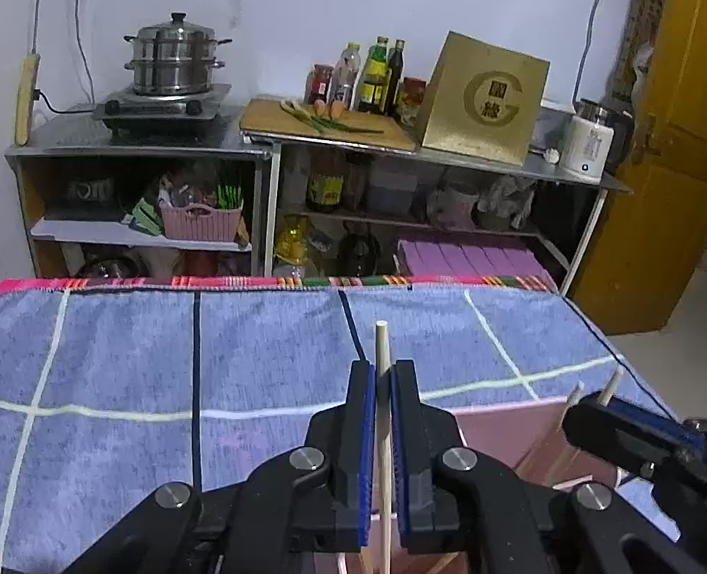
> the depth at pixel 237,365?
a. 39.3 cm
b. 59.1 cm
a
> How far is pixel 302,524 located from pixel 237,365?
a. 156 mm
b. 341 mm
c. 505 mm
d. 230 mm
b
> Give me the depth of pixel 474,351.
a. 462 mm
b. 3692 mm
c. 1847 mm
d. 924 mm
a
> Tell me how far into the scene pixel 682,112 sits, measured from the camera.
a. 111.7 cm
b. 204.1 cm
a
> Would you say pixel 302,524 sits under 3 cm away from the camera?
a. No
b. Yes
a
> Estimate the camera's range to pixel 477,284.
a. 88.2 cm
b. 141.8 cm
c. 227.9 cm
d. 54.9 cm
d
